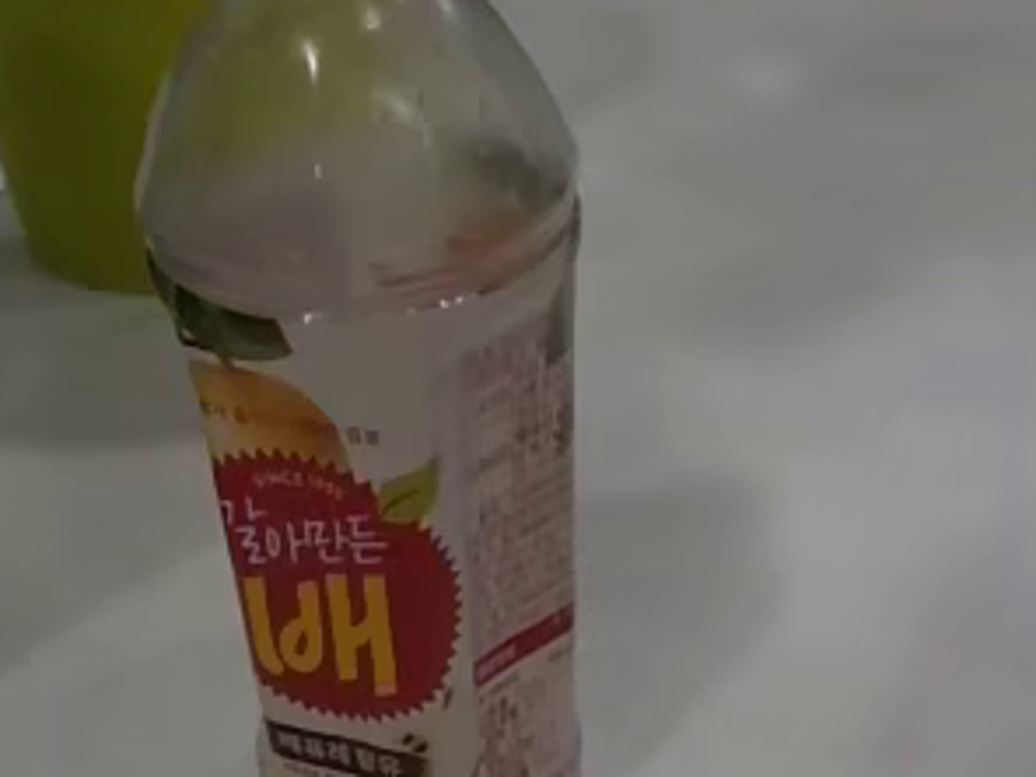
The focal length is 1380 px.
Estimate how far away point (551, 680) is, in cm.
25.8
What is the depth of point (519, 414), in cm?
21.4
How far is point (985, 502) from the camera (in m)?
0.37
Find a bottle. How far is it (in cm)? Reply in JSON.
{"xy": [362, 225], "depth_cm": 18.7}
